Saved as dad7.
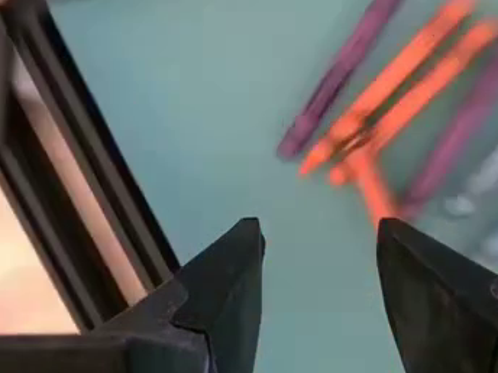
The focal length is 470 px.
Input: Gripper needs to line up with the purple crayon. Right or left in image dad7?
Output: Right
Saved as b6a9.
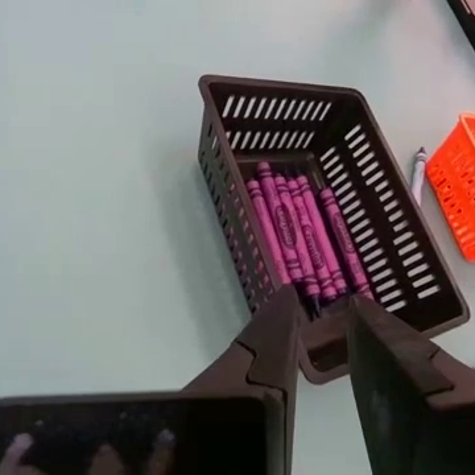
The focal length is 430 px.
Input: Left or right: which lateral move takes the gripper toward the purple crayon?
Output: Right
